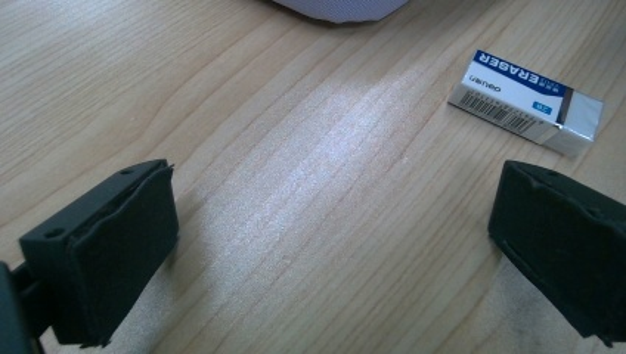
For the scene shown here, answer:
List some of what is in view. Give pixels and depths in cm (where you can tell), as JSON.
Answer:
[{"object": "case", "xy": [335, 6]}, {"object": "eraser", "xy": [526, 102], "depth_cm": 10.1}]

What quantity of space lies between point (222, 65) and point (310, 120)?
0.041 m

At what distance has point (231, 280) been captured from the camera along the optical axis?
0.294ft

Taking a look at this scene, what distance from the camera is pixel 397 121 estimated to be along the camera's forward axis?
0.111 metres

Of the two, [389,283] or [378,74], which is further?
[378,74]

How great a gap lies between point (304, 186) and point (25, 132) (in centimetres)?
9.6

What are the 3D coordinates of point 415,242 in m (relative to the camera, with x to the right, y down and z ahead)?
(0.030, 0.019, 0.095)

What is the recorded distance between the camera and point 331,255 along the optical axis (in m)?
0.093

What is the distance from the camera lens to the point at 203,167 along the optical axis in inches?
4.05

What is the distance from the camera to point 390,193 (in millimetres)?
100

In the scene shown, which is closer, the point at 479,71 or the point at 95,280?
the point at 95,280

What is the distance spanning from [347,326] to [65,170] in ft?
0.326

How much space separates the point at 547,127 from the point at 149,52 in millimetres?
141

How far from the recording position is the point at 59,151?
0.104 m

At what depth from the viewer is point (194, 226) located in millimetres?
96

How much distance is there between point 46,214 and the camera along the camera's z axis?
9.6 centimetres

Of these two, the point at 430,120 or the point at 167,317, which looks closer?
the point at 167,317

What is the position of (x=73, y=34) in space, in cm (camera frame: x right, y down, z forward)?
(-9.4, -5.6, 12.4)
